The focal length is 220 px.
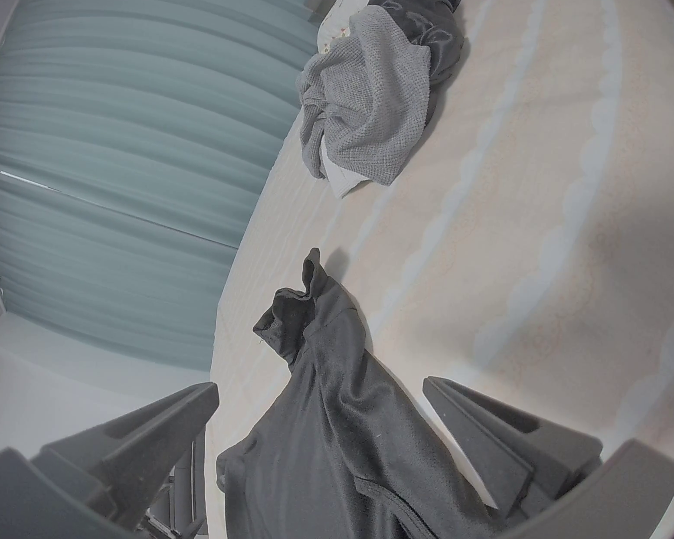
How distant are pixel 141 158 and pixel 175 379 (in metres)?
2.107

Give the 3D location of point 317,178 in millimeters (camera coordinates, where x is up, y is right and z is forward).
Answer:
(156, -31, 368)

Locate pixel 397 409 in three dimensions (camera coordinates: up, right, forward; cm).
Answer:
(-9.1, 4.1, 13.0)

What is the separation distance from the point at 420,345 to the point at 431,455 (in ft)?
0.221

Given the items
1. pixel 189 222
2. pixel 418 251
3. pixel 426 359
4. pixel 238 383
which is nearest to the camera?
pixel 426 359

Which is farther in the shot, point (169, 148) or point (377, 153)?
point (169, 148)

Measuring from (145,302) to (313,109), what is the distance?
1.993 meters

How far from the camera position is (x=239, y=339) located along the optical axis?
1.801 feet

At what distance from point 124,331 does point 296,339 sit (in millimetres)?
2343

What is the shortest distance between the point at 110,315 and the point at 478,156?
247.0 cm

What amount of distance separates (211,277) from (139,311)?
77.8 cm

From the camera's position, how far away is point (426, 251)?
0.157m

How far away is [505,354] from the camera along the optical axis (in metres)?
0.096

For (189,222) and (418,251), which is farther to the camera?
(189,222)

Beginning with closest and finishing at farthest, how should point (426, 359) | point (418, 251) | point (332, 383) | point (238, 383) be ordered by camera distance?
point (426, 359) → point (418, 251) → point (332, 383) → point (238, 383)

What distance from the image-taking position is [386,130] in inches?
7.01

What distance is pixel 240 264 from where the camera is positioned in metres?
0.907

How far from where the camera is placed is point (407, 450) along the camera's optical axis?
114mm

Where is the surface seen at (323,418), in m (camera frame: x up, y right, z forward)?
(-0.137, -0.010, 0.183)

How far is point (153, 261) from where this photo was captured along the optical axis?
130.7 centimetres

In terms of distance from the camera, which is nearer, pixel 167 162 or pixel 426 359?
pixel 426 359

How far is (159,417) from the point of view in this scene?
0.047 meters

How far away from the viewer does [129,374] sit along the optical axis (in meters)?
1.553
